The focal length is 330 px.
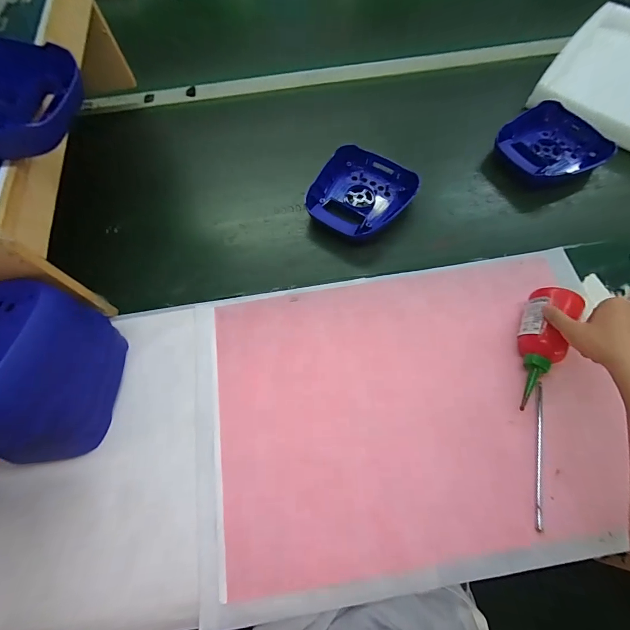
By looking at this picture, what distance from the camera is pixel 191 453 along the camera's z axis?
0.438m

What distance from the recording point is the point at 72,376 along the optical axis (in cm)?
38.9

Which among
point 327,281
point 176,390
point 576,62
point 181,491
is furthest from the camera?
point 576,62

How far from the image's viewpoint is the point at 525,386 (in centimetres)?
43.8

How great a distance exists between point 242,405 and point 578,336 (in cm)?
41.0

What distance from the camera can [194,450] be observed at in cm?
43.9

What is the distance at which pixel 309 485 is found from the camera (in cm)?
43.5

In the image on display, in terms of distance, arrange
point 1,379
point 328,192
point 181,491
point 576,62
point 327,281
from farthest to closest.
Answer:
point 576,62, point 328,192, point 327,281, point 181,491, point 1,379

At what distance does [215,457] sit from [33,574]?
0.234 meters

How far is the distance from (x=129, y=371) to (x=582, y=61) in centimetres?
109.9

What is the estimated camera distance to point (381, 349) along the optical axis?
482mm

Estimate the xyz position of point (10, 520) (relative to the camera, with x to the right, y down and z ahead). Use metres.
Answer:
(-0.375, 0.253, 0.410)

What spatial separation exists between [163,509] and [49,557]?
135mm

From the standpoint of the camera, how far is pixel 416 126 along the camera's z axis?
0.835 metres

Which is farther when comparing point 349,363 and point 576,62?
point 576,62

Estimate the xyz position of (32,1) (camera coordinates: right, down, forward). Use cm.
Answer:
(-41.4, -45.8, 48.6)

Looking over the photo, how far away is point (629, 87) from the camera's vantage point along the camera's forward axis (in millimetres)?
682

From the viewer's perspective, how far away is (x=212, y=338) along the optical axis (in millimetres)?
499

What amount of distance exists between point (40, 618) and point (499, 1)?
189.2 cm

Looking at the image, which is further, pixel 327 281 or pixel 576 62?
pixel 576 62

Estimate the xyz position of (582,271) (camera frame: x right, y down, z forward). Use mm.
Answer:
(422, -69, 524)

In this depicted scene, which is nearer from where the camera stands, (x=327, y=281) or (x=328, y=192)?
(x=327, y=281)

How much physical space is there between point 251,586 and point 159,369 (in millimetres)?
294
